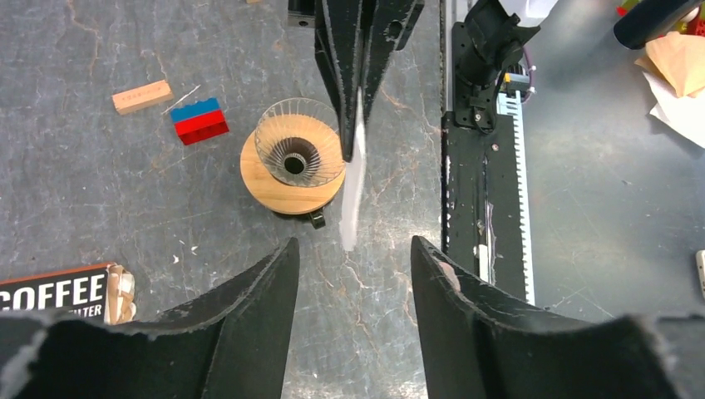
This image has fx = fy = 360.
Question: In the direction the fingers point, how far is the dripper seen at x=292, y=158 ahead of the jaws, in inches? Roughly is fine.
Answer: About 9in along the axis.

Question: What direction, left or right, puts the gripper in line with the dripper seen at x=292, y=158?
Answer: I'd say left.

